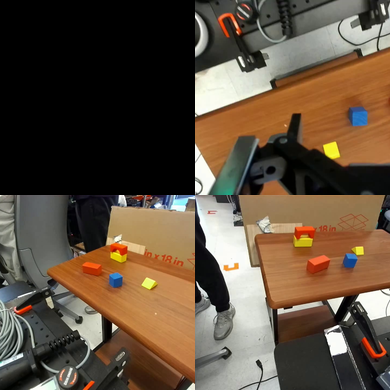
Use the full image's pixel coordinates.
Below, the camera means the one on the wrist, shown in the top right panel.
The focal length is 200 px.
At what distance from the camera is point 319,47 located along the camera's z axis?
46.04 inches

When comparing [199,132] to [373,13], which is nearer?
[373,13]

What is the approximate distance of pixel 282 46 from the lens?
1190 millimetres

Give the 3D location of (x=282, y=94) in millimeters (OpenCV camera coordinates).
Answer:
(-20, -7, 415)

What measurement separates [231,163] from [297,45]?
1.13 m

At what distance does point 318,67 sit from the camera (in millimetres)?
1091

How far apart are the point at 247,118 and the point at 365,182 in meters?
0.38

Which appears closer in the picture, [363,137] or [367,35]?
[363,137]

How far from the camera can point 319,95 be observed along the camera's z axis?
40.9 centimetres

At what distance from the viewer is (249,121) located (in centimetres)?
43.6

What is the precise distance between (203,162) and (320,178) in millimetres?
1579

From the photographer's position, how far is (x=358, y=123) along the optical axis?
1.272 feet

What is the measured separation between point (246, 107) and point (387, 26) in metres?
1.03

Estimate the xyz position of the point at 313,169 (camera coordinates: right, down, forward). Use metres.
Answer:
(0.009, 0.030, 0.083)

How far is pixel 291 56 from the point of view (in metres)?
1.20

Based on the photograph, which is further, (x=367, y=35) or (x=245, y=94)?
(x=245, y=94)

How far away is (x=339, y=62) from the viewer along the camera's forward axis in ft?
3.52
